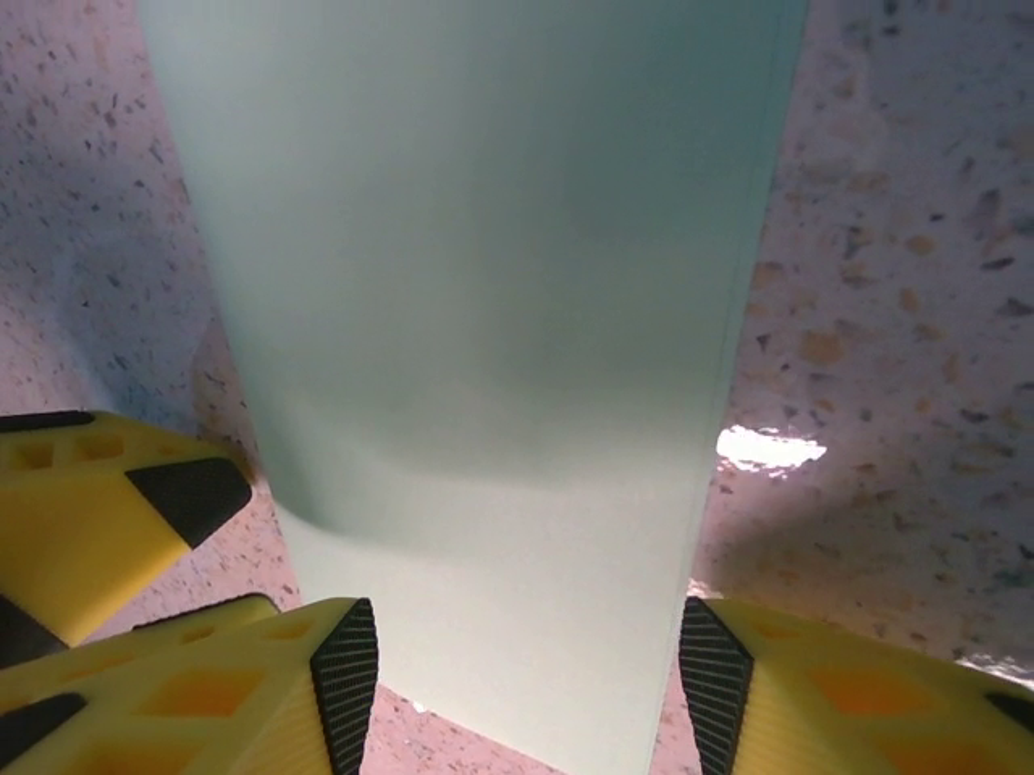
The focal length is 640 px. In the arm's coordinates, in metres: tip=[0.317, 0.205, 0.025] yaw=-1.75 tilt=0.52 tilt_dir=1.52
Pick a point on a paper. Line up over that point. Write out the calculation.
Paper: pixel (487, 291)
Spot straight below the gripper: (580, 553)
Gap right in the picture ≈ -0.016 m
Gap up in the picture ≈ 0.044 m
Picture right, in the arm's axes = (cos(yaw), sin(yaw)) = (cos(-1.75), sin(-1.75)) = (-0.178, -0.984)
Picture up, in the arm's axes = (-sin(yaw), cos(yaw)) = (0.984, -0.178)
Move = gap right × picture right + gap up × picture up = -0.016 × (-0.178, -0.984) + 0.044 × (0.984, -0.178) = (0.046, 0.008) m
Goal = tip + move = (0.317, 0.205) + (0.046, 0.008) = (0.363, 0.213) m
Distance to move = √(0.046² + 0.008²) = 0.047 m
Already lined up (within 0.02 m)? 0.047 ≥ 0.02, so no
